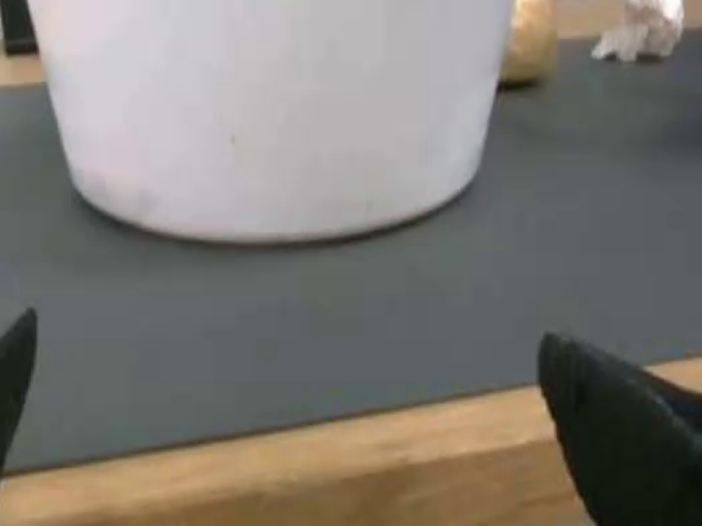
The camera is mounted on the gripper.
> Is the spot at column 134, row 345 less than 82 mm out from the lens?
No.
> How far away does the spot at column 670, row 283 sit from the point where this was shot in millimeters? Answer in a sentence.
I'd estimate 240 mm.
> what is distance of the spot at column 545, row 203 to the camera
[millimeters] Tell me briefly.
About 296 mm from the camera.
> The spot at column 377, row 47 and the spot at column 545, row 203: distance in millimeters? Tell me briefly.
Straight line: 104 mm.
